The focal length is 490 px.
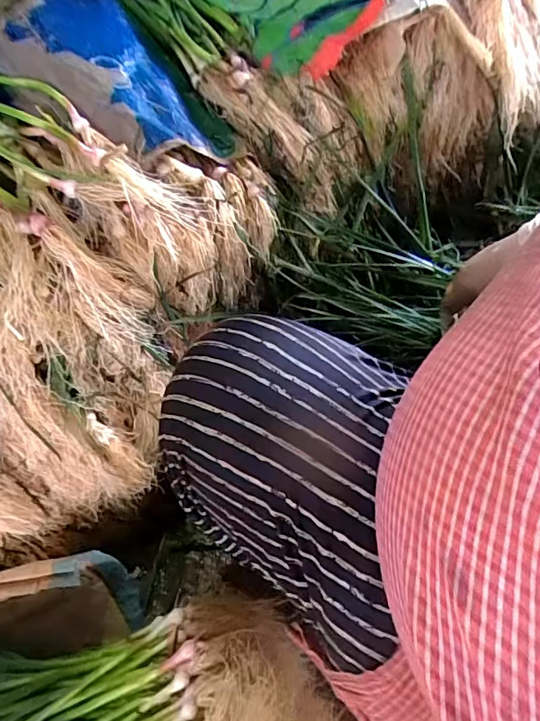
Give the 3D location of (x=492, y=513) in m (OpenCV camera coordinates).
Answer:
(0.077, 0.052, 0.175)

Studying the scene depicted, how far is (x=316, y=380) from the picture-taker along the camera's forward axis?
30.3 cm

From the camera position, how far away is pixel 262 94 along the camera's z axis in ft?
1.731

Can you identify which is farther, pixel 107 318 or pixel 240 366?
pixel 107 318

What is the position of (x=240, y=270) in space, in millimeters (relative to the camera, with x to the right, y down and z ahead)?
(-34, -101, 551)

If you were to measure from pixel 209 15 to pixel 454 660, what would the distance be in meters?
0.644

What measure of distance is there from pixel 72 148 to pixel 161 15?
0.777 ft

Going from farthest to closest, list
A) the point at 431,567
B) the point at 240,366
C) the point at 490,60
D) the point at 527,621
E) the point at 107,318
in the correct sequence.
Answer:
the point at 490,60, the point at 107,318, the point at 240,366, the point at 431,567, the point at 527,621

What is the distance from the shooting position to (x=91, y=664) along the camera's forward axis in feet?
1.758

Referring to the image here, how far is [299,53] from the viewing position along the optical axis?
0.528 metres

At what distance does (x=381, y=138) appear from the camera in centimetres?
59.5

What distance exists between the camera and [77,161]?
479 millimetres

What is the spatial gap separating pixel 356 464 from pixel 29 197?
16.16 inches

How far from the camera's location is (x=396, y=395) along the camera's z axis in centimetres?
32.6

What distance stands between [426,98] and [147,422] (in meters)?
0.501

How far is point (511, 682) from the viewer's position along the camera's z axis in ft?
0.515

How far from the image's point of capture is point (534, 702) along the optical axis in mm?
152

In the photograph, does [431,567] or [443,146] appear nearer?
[431,567]

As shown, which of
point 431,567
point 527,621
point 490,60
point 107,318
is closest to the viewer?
point 527,621

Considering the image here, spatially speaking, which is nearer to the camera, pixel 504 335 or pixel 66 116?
pixel 504 335

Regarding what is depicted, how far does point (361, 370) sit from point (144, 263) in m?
0.269

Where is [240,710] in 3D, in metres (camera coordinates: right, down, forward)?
(-0.027, 0.323, 0.465)

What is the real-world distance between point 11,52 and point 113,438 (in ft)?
1.410
